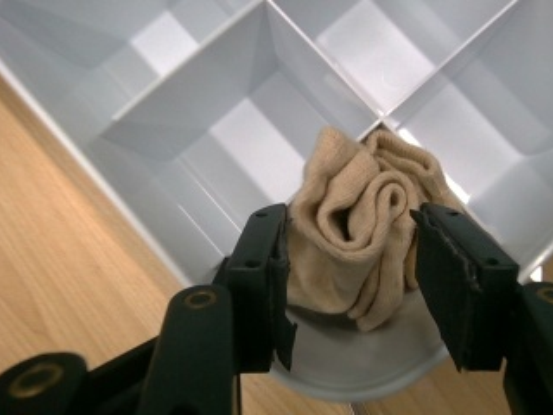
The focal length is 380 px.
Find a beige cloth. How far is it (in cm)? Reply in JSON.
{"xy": [360, 287], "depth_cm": 11.8}
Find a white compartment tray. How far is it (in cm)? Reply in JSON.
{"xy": [187, 90], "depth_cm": 14.5}
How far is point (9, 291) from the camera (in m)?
0.180
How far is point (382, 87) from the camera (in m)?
0.187
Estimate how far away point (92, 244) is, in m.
0.182
